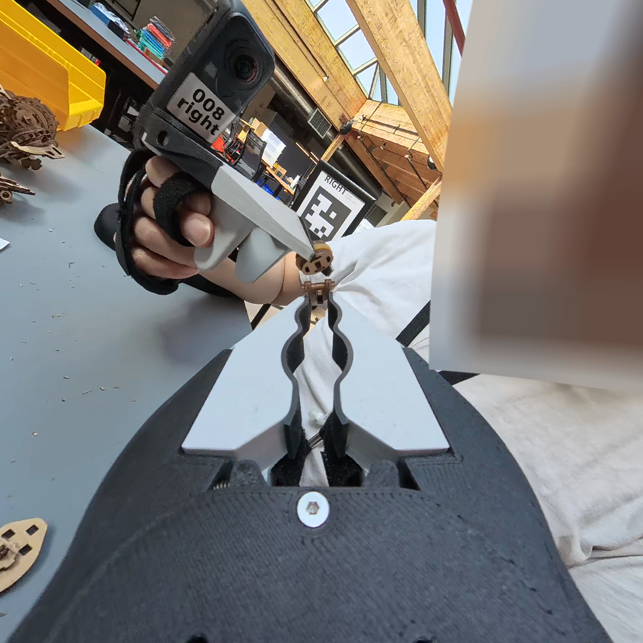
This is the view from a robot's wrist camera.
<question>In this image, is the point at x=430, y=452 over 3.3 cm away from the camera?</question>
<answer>Yes</answer>
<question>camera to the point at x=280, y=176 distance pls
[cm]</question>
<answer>Approximately 486.2 cm</answer>
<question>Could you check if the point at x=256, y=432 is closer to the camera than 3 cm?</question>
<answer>No</answer>
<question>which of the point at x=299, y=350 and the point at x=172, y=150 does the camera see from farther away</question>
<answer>The point at x=172, y=150</answer>
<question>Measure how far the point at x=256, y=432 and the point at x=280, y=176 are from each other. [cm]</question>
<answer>Approximately 551.6 cm</answer>
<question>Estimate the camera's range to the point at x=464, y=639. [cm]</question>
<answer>Approximately 3.7 cm</answer>
